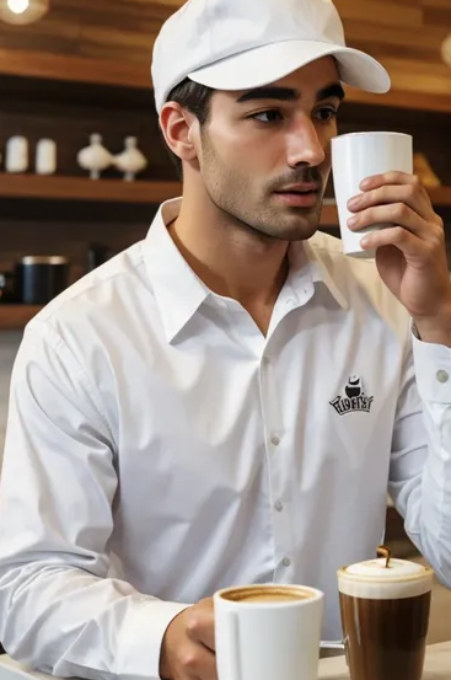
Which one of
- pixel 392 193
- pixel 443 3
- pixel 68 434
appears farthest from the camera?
pixel 443 3

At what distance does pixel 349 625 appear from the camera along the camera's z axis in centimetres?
122

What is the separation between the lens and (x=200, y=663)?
4.07ft

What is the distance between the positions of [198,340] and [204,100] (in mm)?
346

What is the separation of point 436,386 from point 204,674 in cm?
45

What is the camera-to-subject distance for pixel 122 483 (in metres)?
1.66

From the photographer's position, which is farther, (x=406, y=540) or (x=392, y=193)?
(x=406, y=540)

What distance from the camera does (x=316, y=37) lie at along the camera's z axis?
166cm

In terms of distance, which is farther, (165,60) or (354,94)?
(354,94)

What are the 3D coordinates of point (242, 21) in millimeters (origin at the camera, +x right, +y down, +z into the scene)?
(24, -437, 1675)

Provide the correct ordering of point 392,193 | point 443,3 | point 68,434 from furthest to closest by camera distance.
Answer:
point 443,3 > point 68,434 > point 392,193

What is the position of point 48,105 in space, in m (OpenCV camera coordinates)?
(-0.59, -0.78, 4.04)

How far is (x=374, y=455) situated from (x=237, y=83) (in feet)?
1.91

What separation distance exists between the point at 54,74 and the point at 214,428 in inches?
89.7

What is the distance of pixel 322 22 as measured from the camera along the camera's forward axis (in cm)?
168

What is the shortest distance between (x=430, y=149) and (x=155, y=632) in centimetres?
372

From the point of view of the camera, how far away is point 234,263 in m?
1.87

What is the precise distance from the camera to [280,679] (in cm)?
113

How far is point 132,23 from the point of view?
4.11m

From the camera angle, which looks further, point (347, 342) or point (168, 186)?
point (168, 186)

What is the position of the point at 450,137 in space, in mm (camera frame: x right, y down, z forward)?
(896, -808, 4851)

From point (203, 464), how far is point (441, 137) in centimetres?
341

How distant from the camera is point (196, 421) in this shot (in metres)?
1.69
